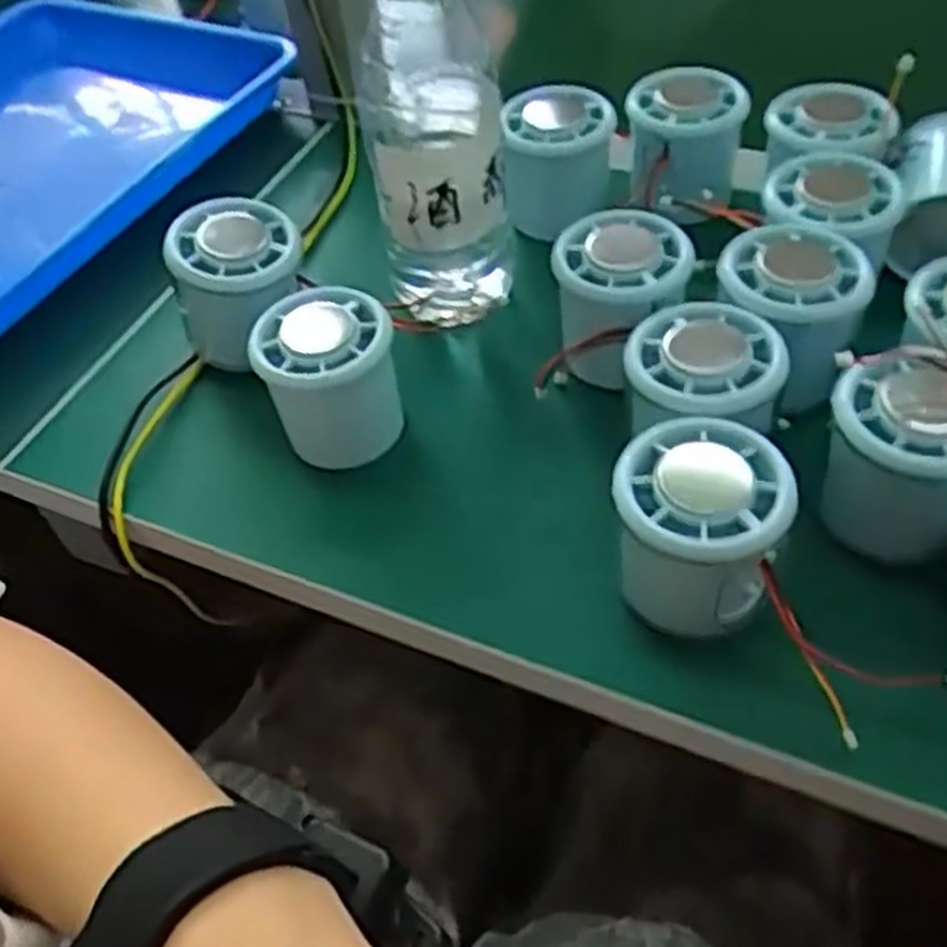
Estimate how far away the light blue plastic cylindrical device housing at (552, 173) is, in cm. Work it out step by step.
Endpoints: (550, 84), (550, 243)
True span ≈ 7.9 cm
Span in pixels = 243 − 84 = 159 px
Focal length ≈ 950 px
Depth = focal length × true span / span in pixels = 950 × 7.9 / 159 = 47.2 cm
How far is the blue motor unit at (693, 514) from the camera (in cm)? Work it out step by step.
Endpoints: (704, 417), (704, 638)
True span ≈ 7.5 cm
Span in pixels = 638 − 417 = 221 px
Depth = focal length × true span / span in pixels = 950 × 7.5 / 221 = 32.2 cm
